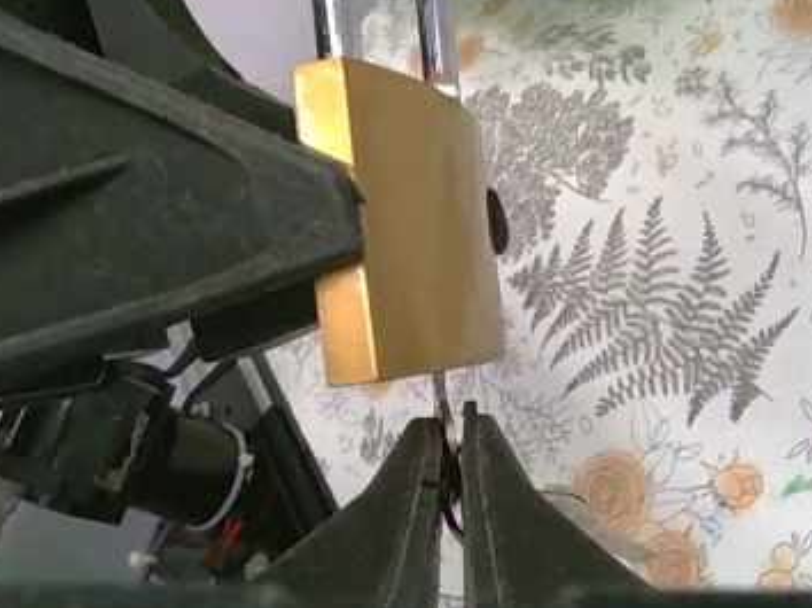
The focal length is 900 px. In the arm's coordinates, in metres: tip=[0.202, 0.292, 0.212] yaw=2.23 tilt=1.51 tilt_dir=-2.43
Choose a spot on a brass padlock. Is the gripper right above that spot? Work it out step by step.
Brass padlock: pixel (407, 310)
Spot straight below the gripper: (453, 435)
Gap right in the image ≈ 0.014 m (measured in the arm's xy plane; from this camera angle, the point appears left of the landing spot)
Gap up in the image ≈ 0.005 m
Image right, in the arm's axes = (cos(yaw), sin(yaw)) = (cos(2.23), sin(2.23)) = (-0.612, 0.790)
Image up, in the arm's axes = (-sin(yaw), cos(yaw)) = (-0.790, -0.612)
Move = gap right × image right + gap up × image up = 0.014 × (-0.612, 0.790) + 0.005 × (-0.790, -0.612) = (-0.013, 0.008) m
Goal = tip + move = (0.202, 0.292) + (-0.013, 0.008) = (0.189, 0.300) m
Length of the move = √((-0.013)² + 0.008²) = 0.015 m
Lined up (within 0.02 m)? 0.015 < 0.02, so yes
